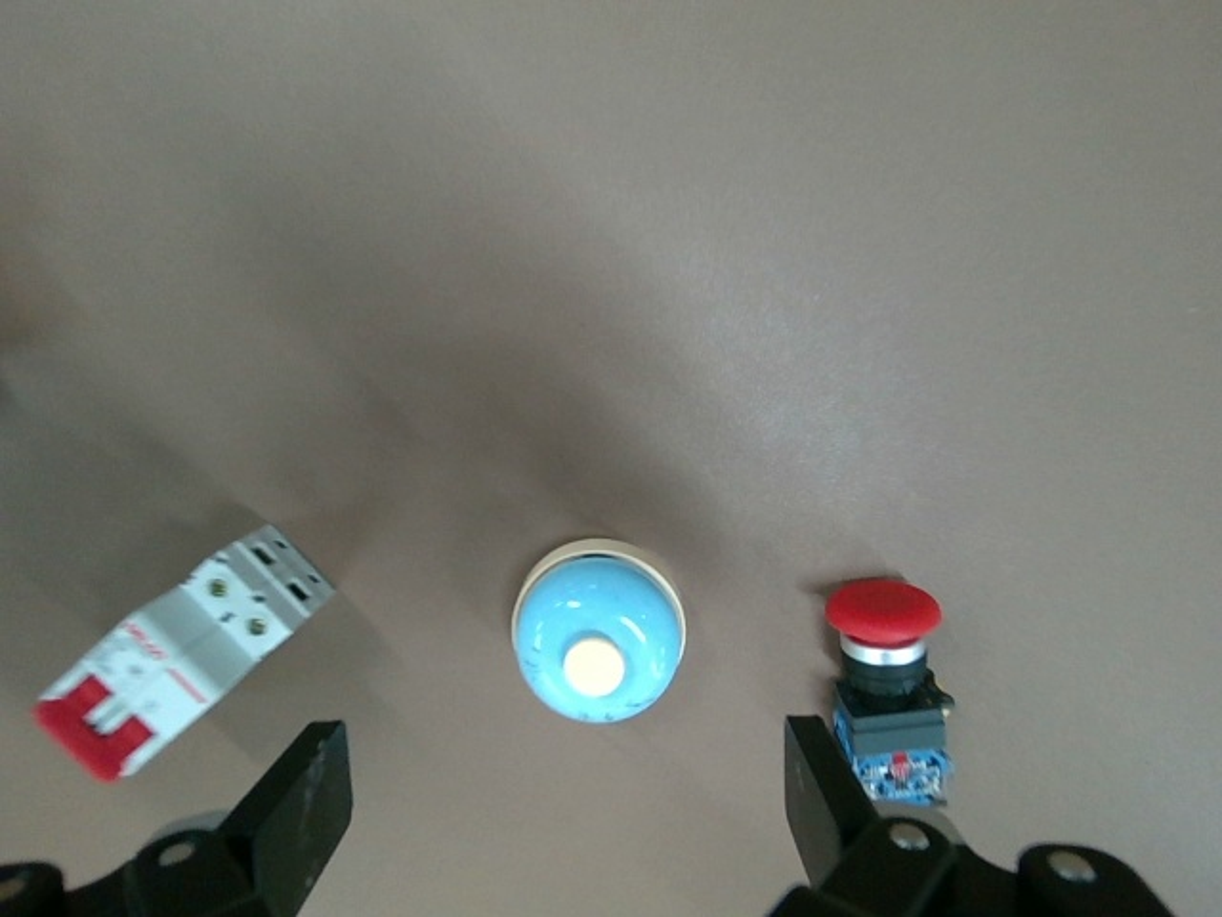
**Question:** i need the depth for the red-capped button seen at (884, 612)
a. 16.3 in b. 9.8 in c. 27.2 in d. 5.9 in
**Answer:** b

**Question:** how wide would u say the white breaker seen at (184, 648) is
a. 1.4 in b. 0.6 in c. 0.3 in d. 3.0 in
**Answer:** a

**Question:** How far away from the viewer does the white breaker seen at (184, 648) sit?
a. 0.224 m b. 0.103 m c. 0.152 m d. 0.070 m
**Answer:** a

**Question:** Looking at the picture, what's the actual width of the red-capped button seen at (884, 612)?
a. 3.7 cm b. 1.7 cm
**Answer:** a

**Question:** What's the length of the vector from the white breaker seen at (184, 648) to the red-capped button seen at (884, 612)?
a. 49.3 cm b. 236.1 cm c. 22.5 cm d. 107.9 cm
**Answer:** c

